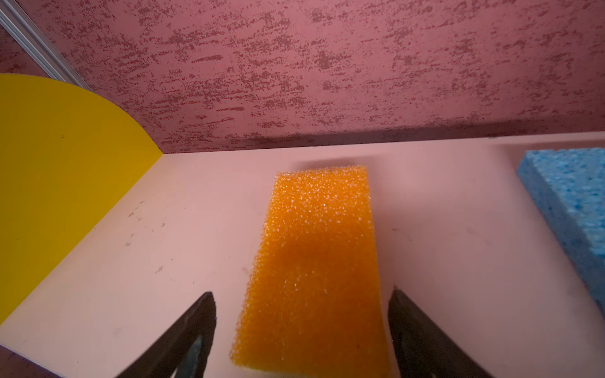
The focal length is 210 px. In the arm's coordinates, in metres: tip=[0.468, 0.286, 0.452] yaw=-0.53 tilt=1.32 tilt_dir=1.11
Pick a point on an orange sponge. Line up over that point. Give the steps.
Orange sponge: pixel (314, 262)
Spot straight below the gripper: (304, 314)
Error right in the image ≈ 0.007 m
Error up in the image ≈ 0.022 m
Image right, in the arm's axes = (cos(yaw), sin(yaw)) = (cos(-0.53), sin(-0.53)) = (0.863, -0.506)
Image up, in the arm's axes = (-sin(yaw), cos(yaw)) = (0.506, 0.863)
Move = error right × image right + error up × image up = 0.007 × (0.863, -0.506) + 0.022 × (0.506, 0.863) = (0.017, 0.015) m
Target = tip + move = (0.468, 0.286) + (0.017, 0.015) = (0.485, 0.301) m
Distance to move = √(0.017² + 0.015²) = 0.023 m
Lined up to begin with (within 0.02 m)? 0.023 ≥ 0.02, so no
